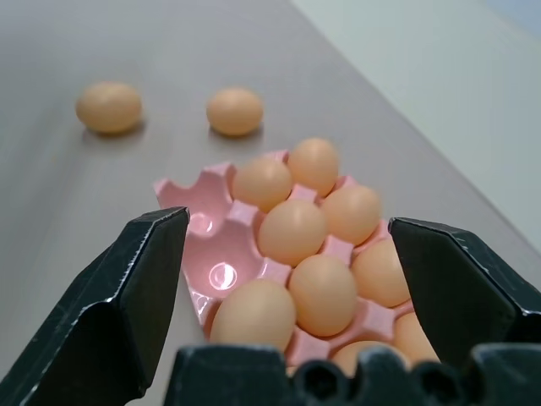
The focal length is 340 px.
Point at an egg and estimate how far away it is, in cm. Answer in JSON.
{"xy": [256, 313], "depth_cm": 16.4}
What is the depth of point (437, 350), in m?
0.078
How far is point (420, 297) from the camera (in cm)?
8.6
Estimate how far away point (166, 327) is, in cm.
8.0
